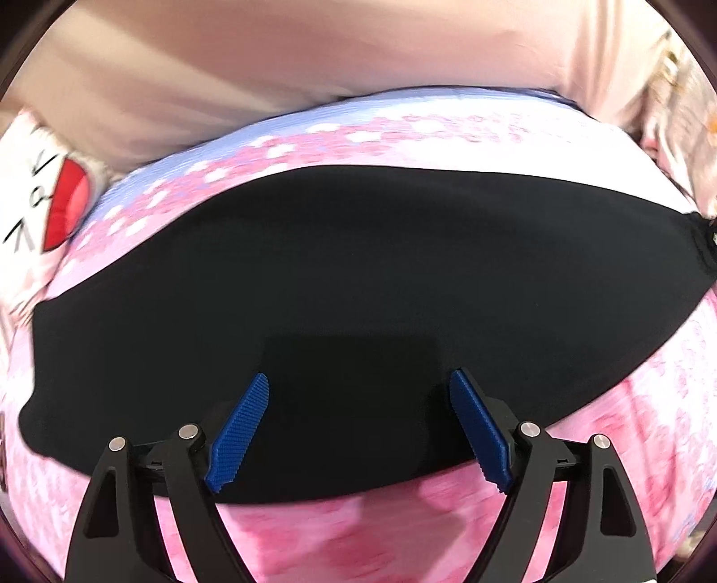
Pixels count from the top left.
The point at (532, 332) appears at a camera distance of 139 mm.
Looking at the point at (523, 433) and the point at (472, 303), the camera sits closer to the point at (523, 433).
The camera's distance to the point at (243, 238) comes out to 195 mm.
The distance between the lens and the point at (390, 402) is 133 mm.
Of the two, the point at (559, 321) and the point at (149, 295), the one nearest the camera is the point at (559, 321).
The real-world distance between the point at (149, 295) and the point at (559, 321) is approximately 307 mm.
